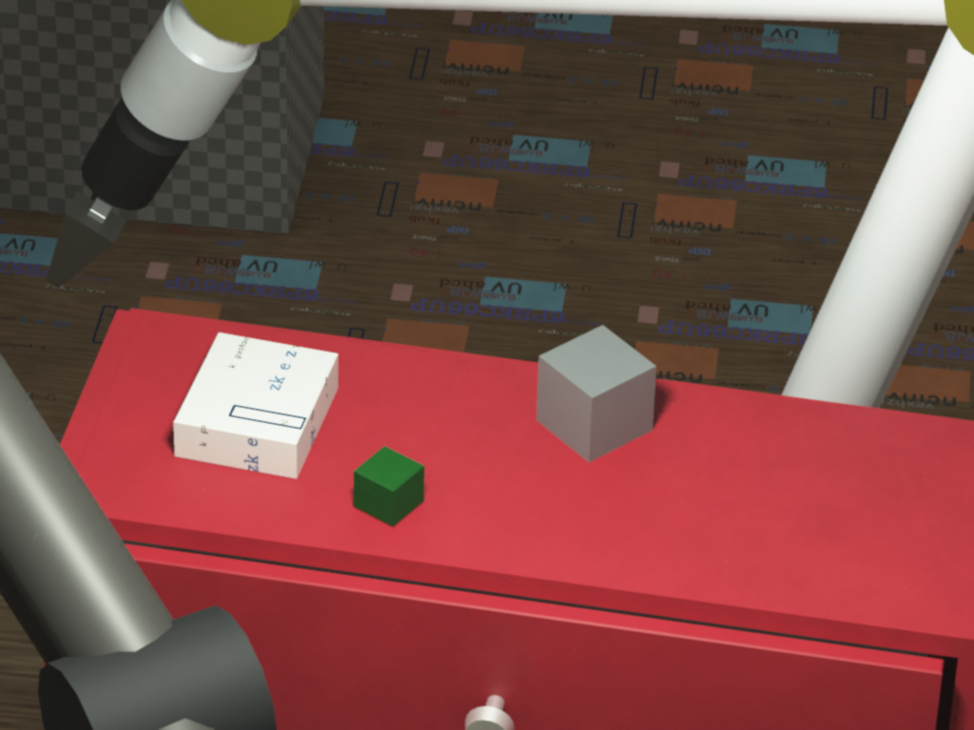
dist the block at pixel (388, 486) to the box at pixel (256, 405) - 0.3ft
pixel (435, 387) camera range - 7.8ft
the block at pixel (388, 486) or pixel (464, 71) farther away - pixel (464, 71)
